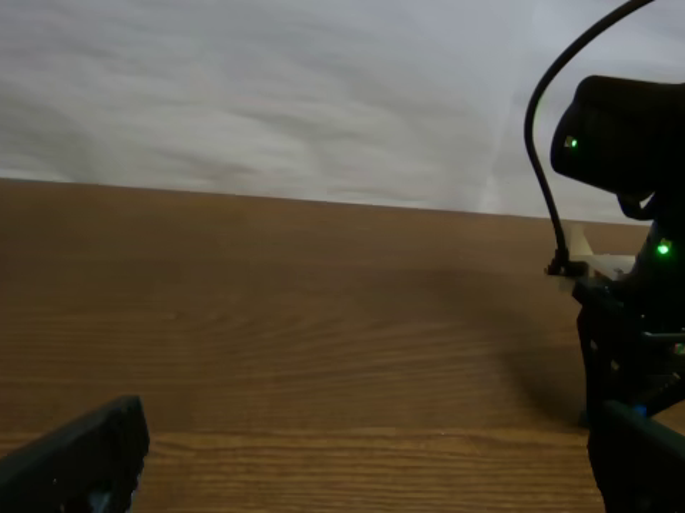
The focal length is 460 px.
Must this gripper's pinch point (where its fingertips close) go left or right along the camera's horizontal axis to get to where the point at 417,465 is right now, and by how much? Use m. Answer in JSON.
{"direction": "right", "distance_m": 0.043}

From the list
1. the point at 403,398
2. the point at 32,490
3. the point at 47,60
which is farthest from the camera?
the point at 47,60

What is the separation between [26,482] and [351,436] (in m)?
0.256

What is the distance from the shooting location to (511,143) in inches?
24.46

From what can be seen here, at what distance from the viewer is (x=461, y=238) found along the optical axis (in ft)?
1.937

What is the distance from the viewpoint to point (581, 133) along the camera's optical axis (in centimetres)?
26.7

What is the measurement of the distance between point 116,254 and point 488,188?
482 millimetres

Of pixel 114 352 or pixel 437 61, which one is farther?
pixel 437 61

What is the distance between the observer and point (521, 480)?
0.942 feet

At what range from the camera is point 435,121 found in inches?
23.65

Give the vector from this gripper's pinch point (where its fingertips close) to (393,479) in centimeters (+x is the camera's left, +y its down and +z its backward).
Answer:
(-2.7, 10.1, -18.5)

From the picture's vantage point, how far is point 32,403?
304 millimetres

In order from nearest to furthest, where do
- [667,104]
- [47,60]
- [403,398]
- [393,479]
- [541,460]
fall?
[667,104]
[393,479]
[541,460]
[403,398]
[47,60]

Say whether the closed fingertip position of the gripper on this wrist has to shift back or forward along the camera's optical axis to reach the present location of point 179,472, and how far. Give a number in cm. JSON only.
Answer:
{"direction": "forward", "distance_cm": 17.6}

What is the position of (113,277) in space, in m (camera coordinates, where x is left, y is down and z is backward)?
(0.211, 0.019, -0.436)

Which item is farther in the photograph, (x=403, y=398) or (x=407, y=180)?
(x=407, y=180)

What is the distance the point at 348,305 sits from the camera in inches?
17.18

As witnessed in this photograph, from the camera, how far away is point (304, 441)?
30.0cm

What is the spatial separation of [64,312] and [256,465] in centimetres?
21.8

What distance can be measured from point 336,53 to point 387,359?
1.229 feet

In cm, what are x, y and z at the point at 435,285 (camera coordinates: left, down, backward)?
(-9.9, 3.1, -48.4)

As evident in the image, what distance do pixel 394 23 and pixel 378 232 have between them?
24.8 cm

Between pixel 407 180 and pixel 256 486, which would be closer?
pixel 256 486

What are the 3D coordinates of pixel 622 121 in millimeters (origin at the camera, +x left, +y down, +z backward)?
(-158, -76, -253)

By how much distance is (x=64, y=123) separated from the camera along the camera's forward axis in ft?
1.874

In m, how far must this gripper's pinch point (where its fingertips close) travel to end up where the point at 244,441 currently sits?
0.225

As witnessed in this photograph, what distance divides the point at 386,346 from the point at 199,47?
406 mm
